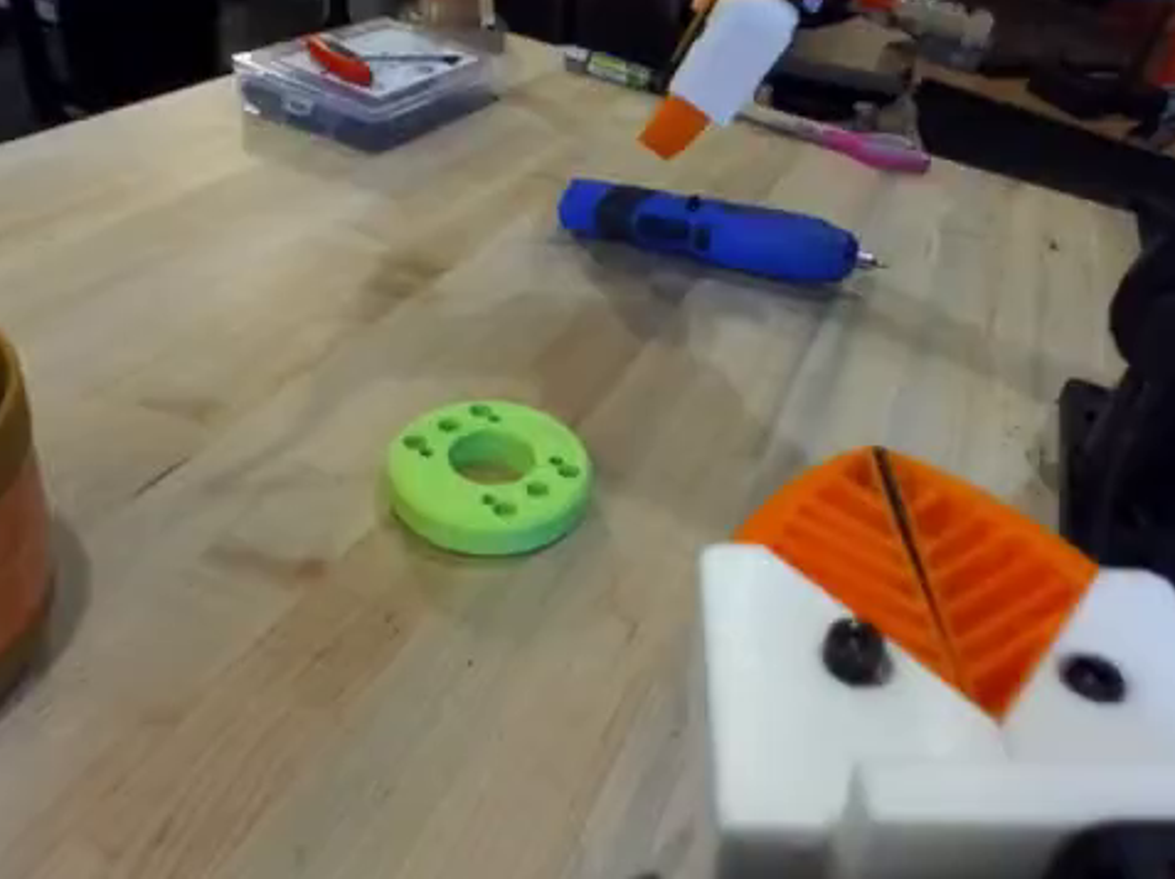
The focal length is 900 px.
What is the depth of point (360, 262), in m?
0.555
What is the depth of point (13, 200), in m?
0.543
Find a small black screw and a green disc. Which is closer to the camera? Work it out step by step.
Small black screw: pixel (853, 643), depth ≈ 10.8 cm
Green disc: pixel (486, 461), depth ≈ 42.1 cm
Depths: 10.8 < 42.1
Answer: small black screw
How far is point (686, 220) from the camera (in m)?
0.605
